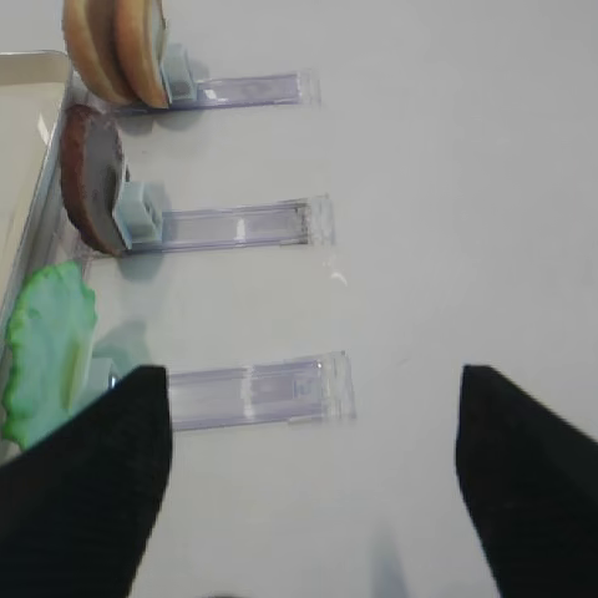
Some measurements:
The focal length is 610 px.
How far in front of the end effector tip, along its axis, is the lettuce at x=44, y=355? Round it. 14 cm.
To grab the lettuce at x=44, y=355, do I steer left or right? Left.
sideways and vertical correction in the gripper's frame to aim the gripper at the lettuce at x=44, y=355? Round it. Left 12 cm / down 6 cm.
